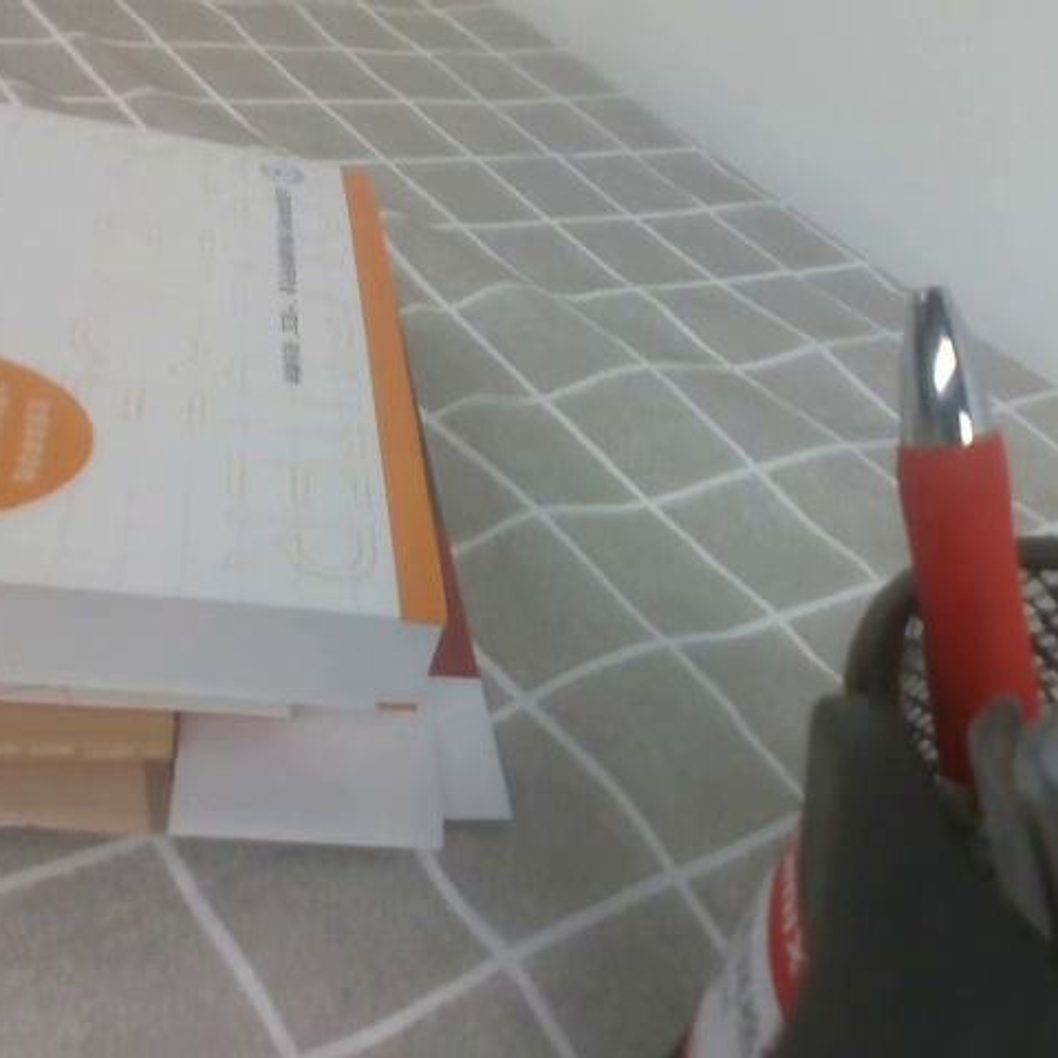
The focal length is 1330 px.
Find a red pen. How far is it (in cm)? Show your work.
Location: (955, 483)
Edges: (909, 543), (1013, 529)
Size in the image = √((1013 − 909)² + (543 − 529)²) = 105 px
Real size ≈ 1.0 cm
Distance from the camera = focal length × real size ÷ size in the image = 1330 × 1.0 ÷ 105 = 12.7 cm
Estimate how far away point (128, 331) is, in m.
0.256
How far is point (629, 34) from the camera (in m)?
0.581
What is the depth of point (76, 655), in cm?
20.6
